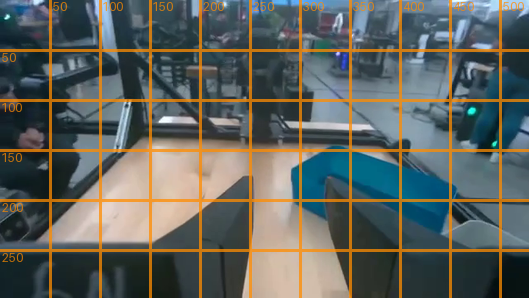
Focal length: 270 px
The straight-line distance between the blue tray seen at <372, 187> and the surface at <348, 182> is 5.3 centimetres.
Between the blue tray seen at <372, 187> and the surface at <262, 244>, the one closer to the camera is the surface at <262, 244>.
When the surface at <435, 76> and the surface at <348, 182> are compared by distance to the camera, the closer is the surface at <348, 182>.
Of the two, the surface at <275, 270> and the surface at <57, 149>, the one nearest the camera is the surface at <275, 270>.
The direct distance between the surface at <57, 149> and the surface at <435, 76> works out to 526.8 centimetres.
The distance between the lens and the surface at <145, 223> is 45.1 centimetres.
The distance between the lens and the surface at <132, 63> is 69.8 centimetres.
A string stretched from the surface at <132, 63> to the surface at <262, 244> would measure 57.7 centimetres.
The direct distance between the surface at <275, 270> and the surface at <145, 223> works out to 23.3 centimetres.
